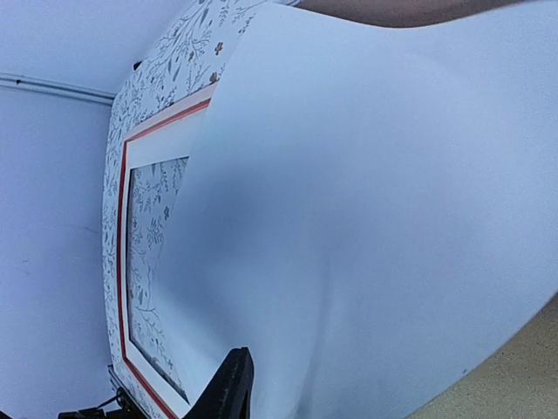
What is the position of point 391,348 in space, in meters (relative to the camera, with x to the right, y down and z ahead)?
(0.061, 0.077, 0.142)

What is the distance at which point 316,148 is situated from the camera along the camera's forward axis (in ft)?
0.621

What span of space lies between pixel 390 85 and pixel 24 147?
793mm

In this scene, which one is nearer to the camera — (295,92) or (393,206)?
(393,206)

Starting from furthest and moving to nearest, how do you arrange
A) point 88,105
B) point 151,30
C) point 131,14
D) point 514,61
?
point 88,105 → point 151,30 → point 131,14 → point 514,61

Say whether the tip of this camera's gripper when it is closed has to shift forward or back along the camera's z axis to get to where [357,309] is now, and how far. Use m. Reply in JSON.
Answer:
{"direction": "forward", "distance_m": 0.067}

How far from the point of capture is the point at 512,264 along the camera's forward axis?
0.108m

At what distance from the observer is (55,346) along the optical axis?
0.542 metres

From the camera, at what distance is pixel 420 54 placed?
0.471ft

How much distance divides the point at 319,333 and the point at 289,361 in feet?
0.126

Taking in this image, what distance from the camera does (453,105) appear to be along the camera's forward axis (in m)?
0.131

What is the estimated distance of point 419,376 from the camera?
13.0 cm

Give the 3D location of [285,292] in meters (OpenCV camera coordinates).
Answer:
(0.003, 0.058, 0.199)

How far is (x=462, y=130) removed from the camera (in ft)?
0.417

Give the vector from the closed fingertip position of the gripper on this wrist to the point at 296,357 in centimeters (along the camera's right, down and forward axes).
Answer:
(1.0, 5.1, 9.5)

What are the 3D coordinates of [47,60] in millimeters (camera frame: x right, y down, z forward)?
(-522, -329, 465)

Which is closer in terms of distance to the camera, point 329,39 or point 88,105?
point 329,39

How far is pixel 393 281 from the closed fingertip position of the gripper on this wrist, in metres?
0.080

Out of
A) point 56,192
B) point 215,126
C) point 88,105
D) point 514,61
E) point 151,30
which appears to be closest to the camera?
point 514,61

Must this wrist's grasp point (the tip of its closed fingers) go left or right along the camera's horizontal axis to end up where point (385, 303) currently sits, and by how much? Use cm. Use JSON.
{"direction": "right", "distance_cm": 5.6}

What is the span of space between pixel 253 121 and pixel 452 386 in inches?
9.39

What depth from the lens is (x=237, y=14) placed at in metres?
0.287

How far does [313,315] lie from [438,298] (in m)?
0.081

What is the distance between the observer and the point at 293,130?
20.7cm

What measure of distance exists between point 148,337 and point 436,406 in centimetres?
41.9

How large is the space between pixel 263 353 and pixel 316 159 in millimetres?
148
